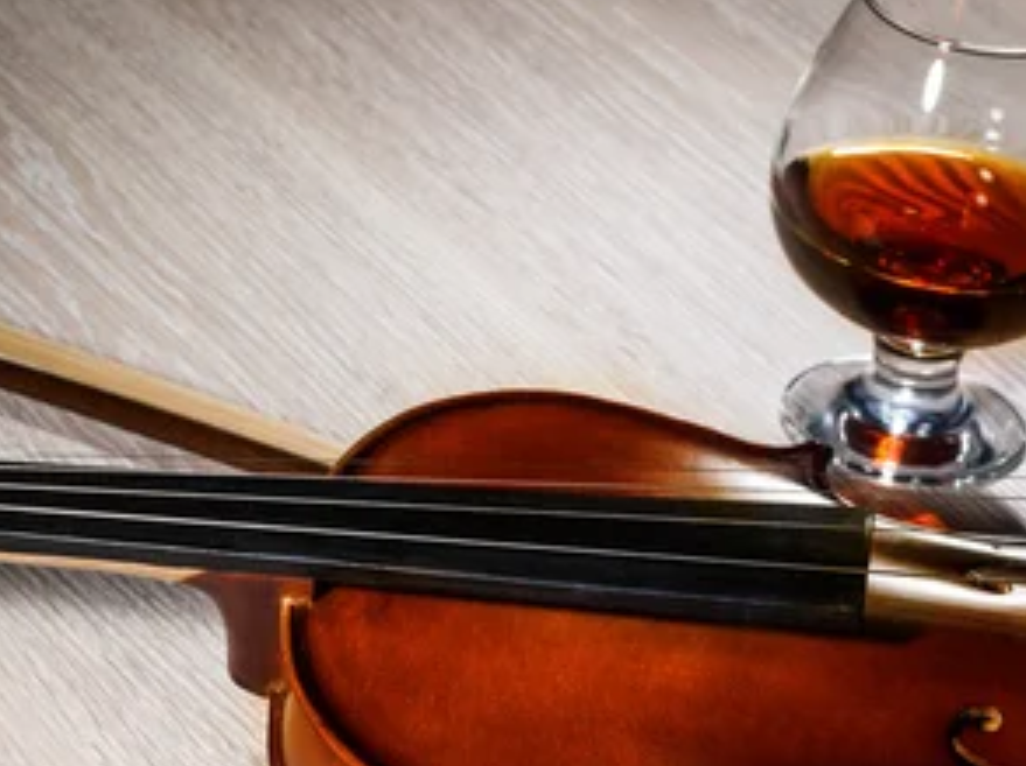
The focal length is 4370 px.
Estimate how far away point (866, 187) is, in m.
0.985
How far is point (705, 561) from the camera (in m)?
0.886
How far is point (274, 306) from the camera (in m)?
1.062
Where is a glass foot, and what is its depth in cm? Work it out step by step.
Location: (905, 428)
Edges: (786, 403), (1024, 452)
Size in the image = sqrt((1024 - 786)**2 + (452 - 403)**2) = 243 px
True size ~ 5.6 cm
Distance = focal length * true size / size in the image = 4370 * 5.6 / 243 = 100.7 cm
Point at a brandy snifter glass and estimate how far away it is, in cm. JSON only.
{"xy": [940, 204], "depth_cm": 98.2}
